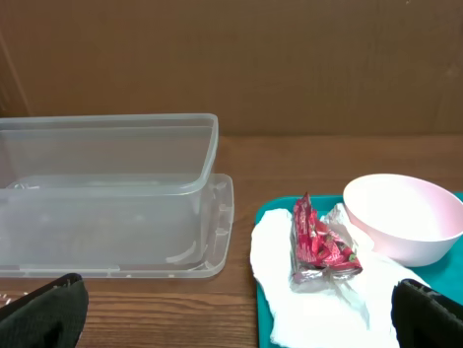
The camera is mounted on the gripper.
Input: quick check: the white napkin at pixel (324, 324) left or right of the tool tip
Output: right
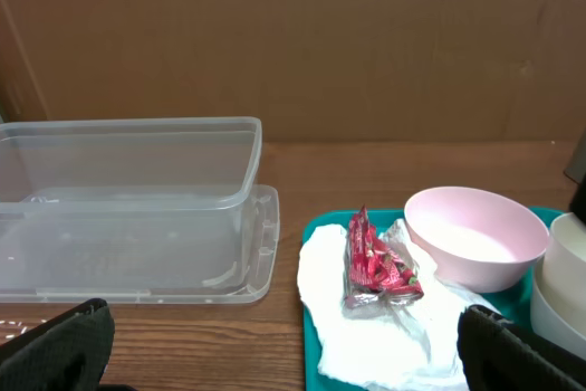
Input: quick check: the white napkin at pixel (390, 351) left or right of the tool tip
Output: right
